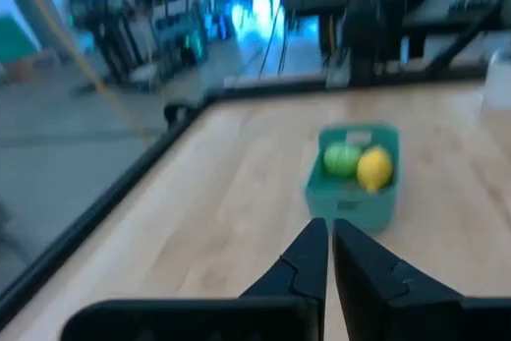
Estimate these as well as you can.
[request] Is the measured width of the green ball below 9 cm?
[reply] yep
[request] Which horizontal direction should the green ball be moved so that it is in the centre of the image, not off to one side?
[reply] left
